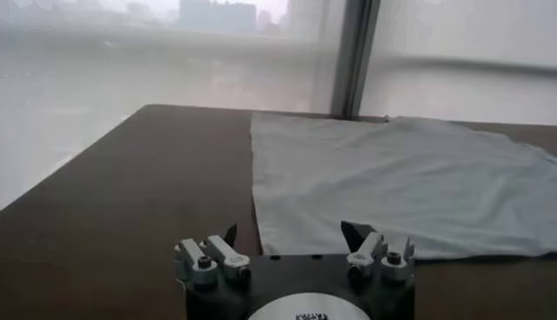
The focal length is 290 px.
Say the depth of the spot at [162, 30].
about 74.8 cm
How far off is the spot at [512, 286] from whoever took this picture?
about 24.2 cm
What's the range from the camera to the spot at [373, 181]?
about 38.9 cm
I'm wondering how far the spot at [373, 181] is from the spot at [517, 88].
about 88.4 cm
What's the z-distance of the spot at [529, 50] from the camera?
about 88.1 cm
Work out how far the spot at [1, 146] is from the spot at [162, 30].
about 58.1 cm
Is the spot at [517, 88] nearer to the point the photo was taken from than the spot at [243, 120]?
nope
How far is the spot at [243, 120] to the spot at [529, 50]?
about 93.8 cm
